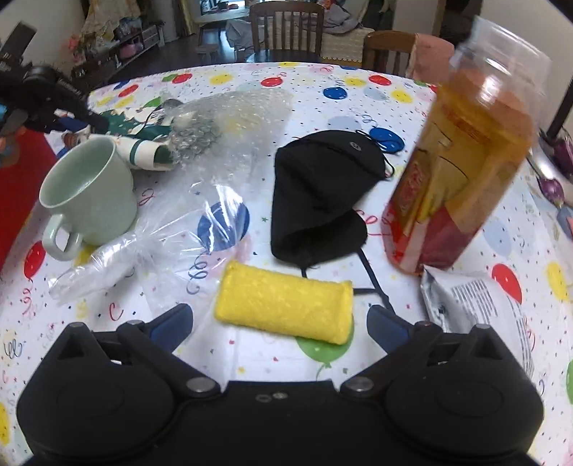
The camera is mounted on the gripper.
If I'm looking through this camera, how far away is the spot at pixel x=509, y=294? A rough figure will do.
Roughly 0.18 m
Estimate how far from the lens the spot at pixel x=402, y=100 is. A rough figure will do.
Roughly 0.36 m
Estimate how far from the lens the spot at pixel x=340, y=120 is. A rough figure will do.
Roughly 0.32 m
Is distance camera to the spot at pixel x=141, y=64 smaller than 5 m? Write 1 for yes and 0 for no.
1
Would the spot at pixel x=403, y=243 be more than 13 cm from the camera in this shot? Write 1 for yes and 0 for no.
1
